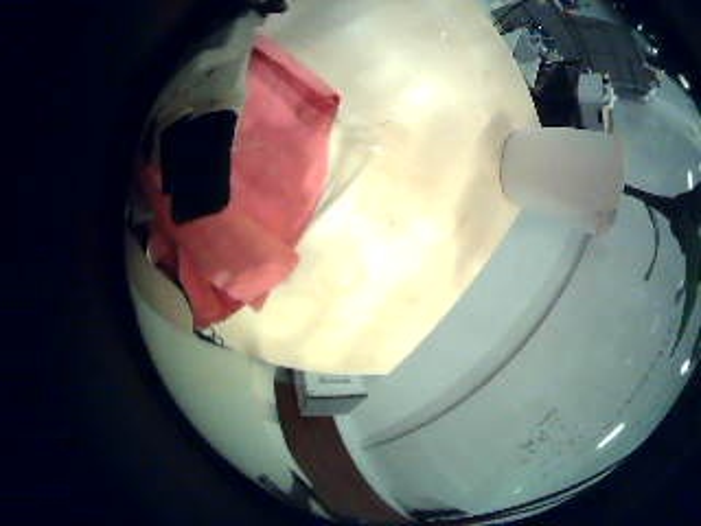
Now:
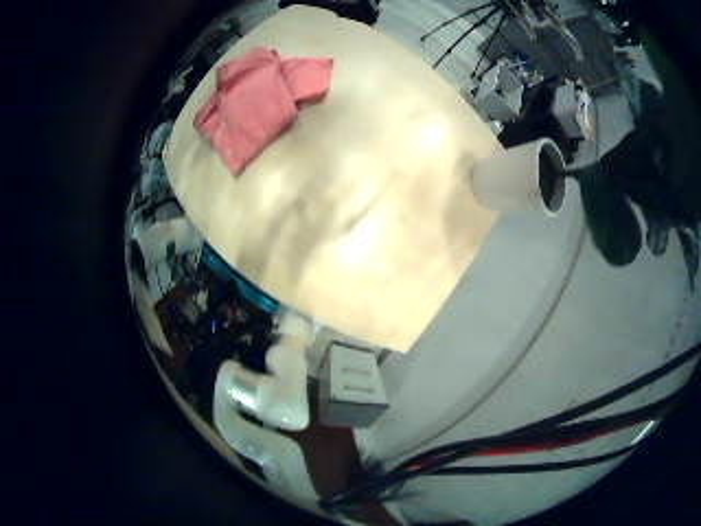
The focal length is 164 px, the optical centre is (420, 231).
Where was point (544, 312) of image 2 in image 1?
[537, 314]
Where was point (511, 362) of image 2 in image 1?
[498, 362]
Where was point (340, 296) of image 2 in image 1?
[298, 337]
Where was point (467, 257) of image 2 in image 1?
[476, 266]
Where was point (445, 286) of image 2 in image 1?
[445, 303]
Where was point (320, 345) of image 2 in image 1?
hidden
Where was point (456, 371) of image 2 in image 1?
[439, 364]
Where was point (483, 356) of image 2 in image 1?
[468, 352]
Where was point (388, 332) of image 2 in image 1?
[370, 360]
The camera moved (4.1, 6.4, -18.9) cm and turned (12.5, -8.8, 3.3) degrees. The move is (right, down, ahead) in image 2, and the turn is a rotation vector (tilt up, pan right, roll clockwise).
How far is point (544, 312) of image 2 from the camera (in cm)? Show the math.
Match in image 1: (537, 314)
Lens distortion: too large to triangulate
Depth ≈ 58.1 cm
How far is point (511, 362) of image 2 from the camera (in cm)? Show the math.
Match in image 1: (498, 362)
Lens distortion: too large to triangulate
Depth ≈ 55.5 cm
